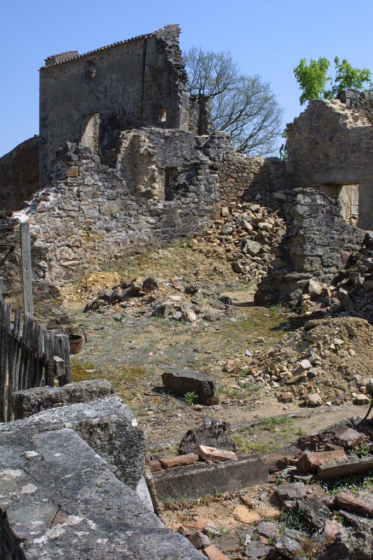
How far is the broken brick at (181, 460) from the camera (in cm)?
446.1
